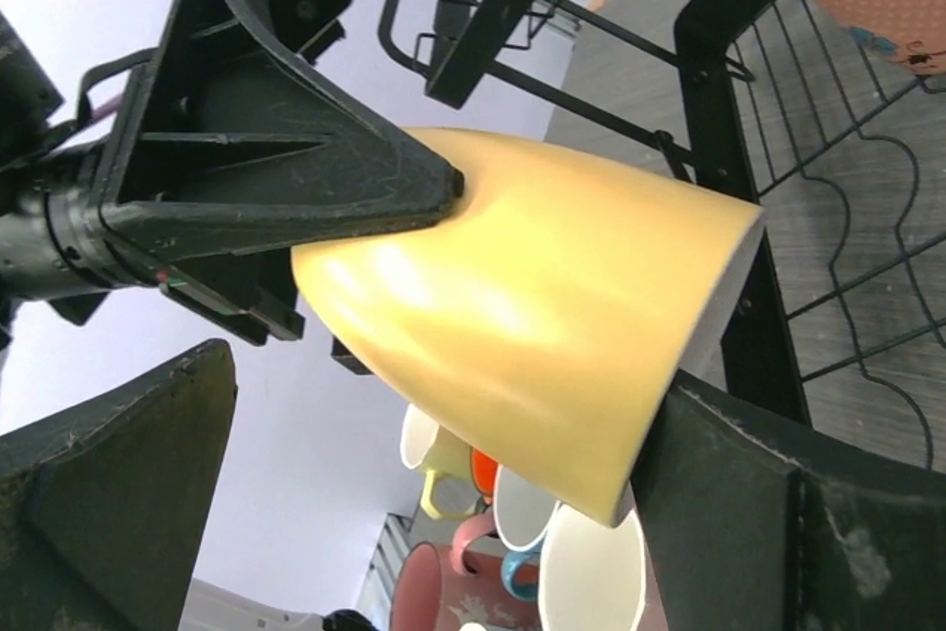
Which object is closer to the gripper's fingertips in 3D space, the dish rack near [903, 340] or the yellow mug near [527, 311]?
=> yellow mug
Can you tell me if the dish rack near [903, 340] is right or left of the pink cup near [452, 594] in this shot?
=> right
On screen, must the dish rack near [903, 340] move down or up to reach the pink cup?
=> down
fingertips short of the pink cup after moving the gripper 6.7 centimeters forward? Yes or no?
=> no
